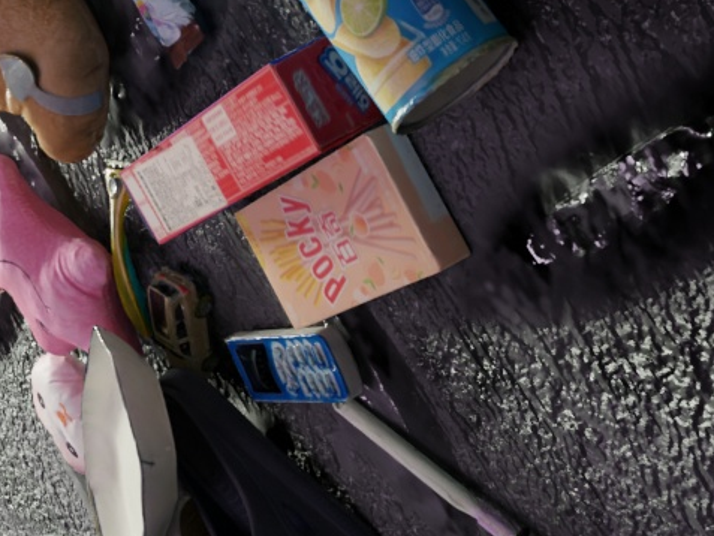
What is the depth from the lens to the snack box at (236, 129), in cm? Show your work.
Opposite edges: (134, 202), (356, 76)
Real size across the line of sight ≈ 15.0 cm
Size in the image = √((356 − 134)² + (202 − 76)²) = 255 px
Focal length ≈ 1370 px
Distance = focal length × real size / size in the image = 1370 × 15.0 / 255 = 80.6 cm
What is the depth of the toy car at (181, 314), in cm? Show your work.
Opposite edges: (175, 269), (182, 366)
Real size across the line of sight ≈ 7.0 cm
Size in the image = √((182 − 175)² + (366 − 269)²) = 97 px
Distance = focal length × real size / size in the image = 1370 × 7.0 / 97 = 98.9 cm
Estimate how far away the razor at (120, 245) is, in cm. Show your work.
Opposite edges: (112, 161), (140, 337)
Real size across the line of sight ≈ 12.7 cm
Size in the image = √((140 − 112)² + (337 − 161)²) = 178 px
Distance = focal length × real size / size in the image = 1370 × 12.7 / 178 = 97.7 cm
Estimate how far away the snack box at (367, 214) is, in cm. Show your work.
Opposite edges: (265, 277), (435, 184)
Real size across the line of sight ≈ 11.1 cm
Size in the image = √((435 − 265)² + (277 − 184)²) = 194 px
Distance = focal length × real size / size in the image = 1370 × 11.1 / 194 = 78.4 cm
